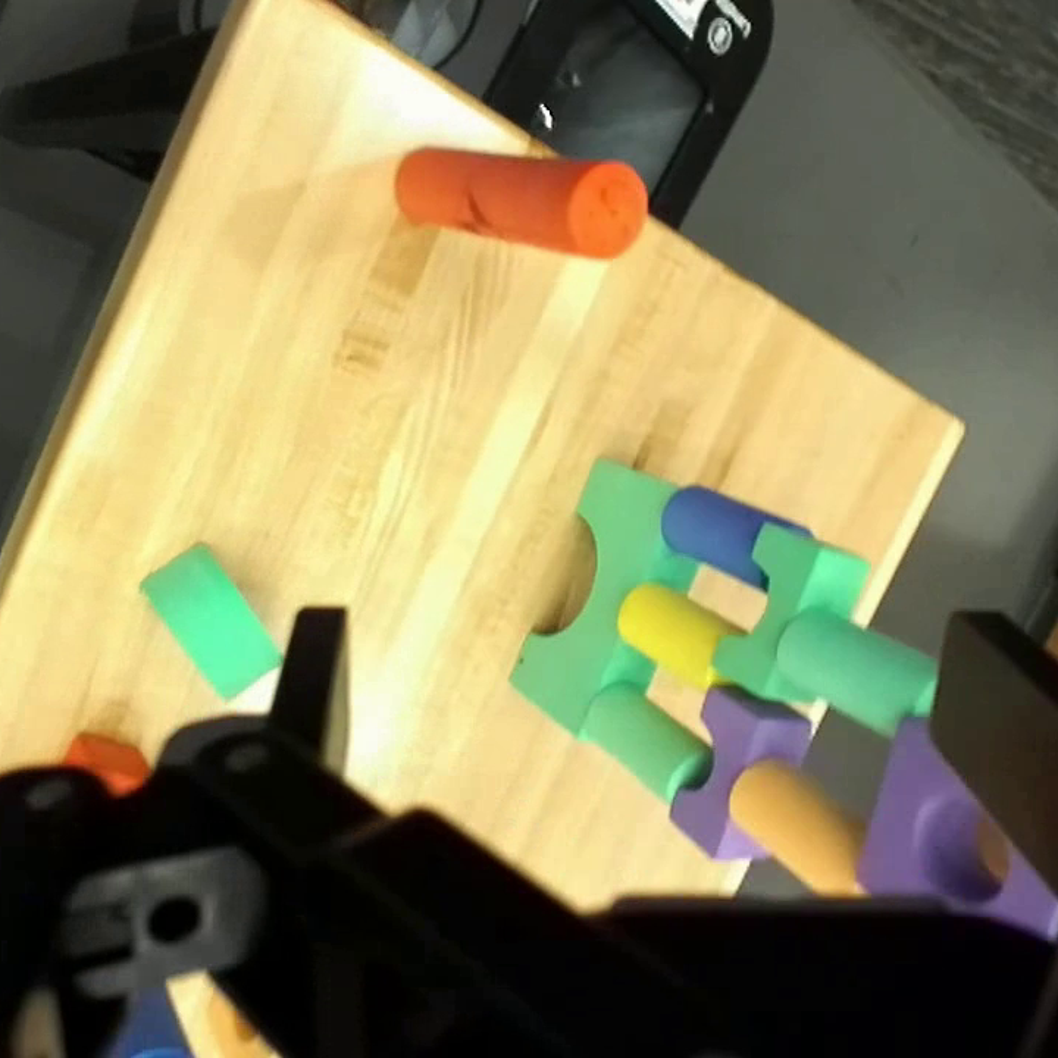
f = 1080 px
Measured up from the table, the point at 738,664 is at 17.0 centimetres.
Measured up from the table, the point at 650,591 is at 8.7 centimetres.
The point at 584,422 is 0.0 centimetres above the table.
